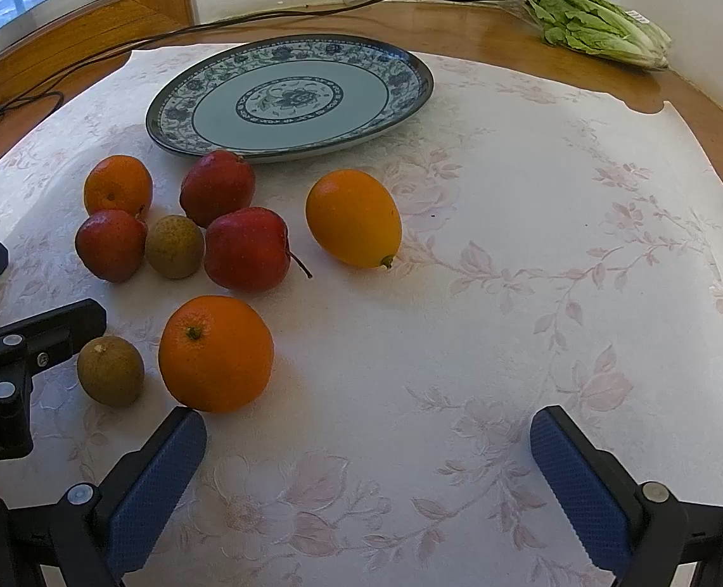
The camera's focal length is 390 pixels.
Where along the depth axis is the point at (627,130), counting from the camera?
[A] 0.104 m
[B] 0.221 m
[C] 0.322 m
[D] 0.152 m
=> B
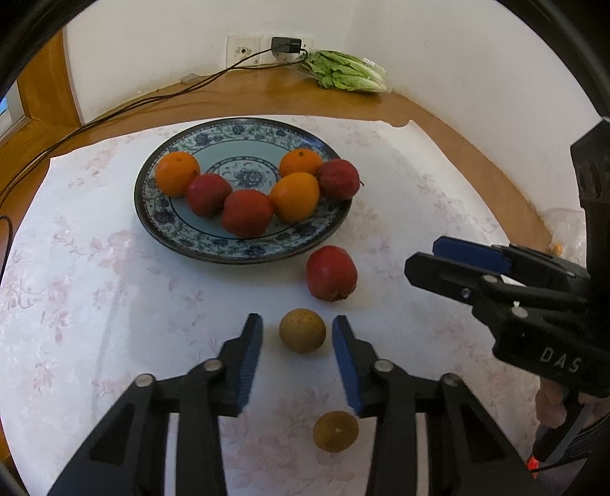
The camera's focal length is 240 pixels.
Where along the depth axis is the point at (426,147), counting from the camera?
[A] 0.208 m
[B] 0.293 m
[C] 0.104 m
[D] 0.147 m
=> B
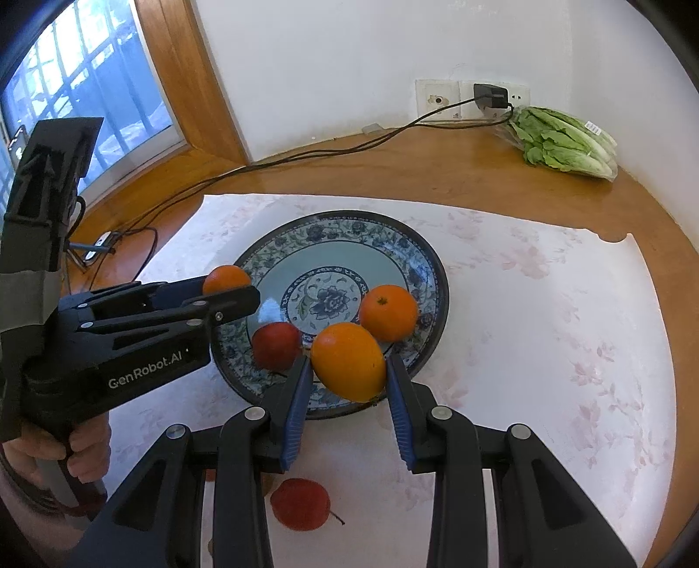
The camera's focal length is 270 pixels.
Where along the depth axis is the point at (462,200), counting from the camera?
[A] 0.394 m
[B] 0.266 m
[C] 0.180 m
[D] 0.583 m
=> B
